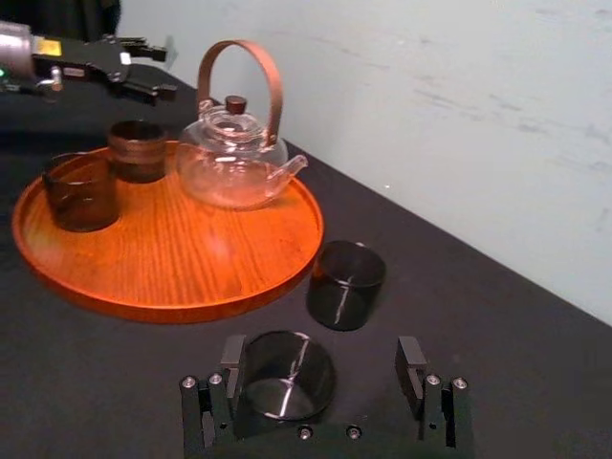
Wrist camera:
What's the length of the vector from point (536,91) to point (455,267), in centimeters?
21.8 centimeters.
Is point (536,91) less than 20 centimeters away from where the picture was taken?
No.
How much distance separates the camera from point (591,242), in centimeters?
42.5 centimeters.
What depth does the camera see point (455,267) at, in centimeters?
46.8 centimeters.
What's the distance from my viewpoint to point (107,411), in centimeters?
25.2 centimeters.
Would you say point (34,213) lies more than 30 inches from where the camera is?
No.
